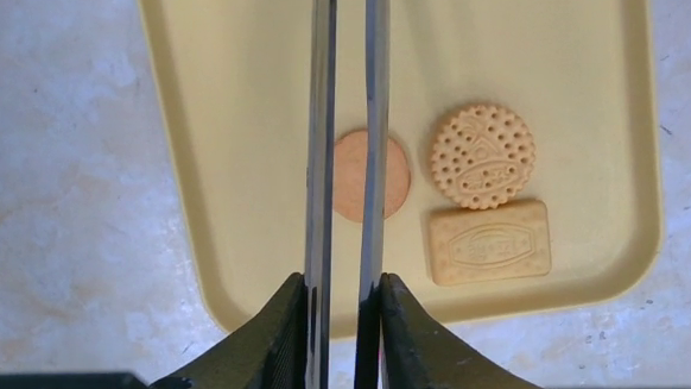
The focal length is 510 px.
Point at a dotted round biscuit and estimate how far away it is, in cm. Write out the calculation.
Pixel: (483, 148)
Endpoints: (474, 208), (491, 104)
Size in pixels = √((491 - 474)² + (208 - 104)²) = 105 px
Actual size ≈ 4.7 cm
Depth = focal length · actual size / size in pixels = 510 · 4.7 / 105 = 22.8 cm
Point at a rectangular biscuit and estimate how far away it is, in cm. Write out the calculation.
Pixel: (490, 244)
Endpoints: (430, 249), (549, 236)
Size in pixels = √((549 - 430)² + (249 - 236)²) = 120 px
Actual size ≈ 5.6 cm
Depth = focal length · actual size / size in pixels = 510 · 5.6 / 120 = 23.8 cm
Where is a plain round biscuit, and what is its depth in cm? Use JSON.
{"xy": [350, 148], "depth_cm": 24.1}
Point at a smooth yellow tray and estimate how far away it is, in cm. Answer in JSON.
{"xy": [521, 8], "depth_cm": 23.2}
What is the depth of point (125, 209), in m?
0.260
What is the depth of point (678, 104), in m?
0.238
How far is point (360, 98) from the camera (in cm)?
24.2
